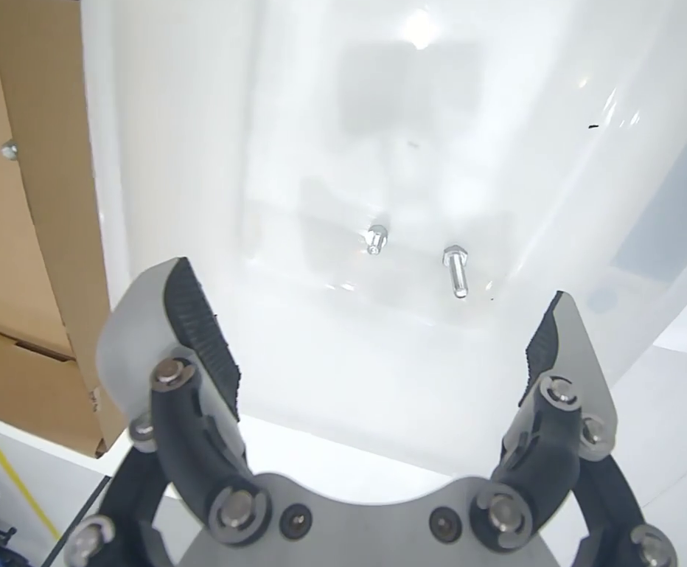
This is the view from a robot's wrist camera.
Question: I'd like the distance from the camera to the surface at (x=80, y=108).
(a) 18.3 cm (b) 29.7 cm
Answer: (a) 18.3 cm

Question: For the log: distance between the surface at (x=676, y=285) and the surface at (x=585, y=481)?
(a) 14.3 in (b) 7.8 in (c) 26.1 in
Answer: (b) 7.8 in

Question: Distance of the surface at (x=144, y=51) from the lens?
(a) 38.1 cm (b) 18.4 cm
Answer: (b) 18.4 cm

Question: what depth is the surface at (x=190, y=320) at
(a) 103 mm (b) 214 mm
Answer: (a) 103 mm

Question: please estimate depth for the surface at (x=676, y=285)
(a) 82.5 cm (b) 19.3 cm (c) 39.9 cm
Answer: (b) 19.3 cm

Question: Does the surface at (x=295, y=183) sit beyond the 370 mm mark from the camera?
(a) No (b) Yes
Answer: (a) No

